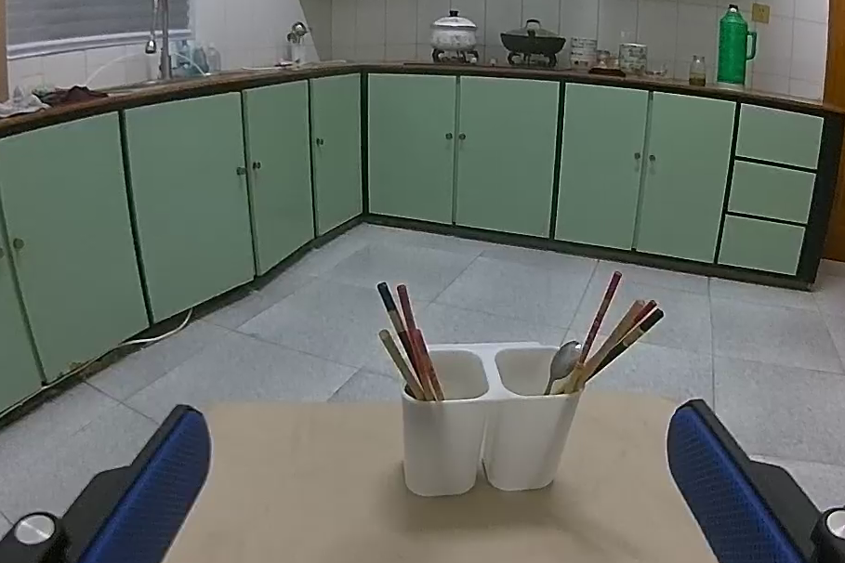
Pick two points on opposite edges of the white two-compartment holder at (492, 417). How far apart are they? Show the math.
True span: about 13.9 cm
Edges: (403, 421), (573, 415)
Span in the image = sqrt((573 - 403)^2 + (421 - 415)^2) = 170 px
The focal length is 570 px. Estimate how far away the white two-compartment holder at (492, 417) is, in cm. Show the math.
Distance = focal length * true span / span in the image = 570 * 13.9 / 170 = 46.6 cm
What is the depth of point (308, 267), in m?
2.260
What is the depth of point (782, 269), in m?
2.066
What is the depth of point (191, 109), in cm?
164.0
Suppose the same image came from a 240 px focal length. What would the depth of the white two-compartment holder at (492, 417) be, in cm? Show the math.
Distance = focal length * true span / span in the image = 240 * 13.9 / 170 = 19.6 cm
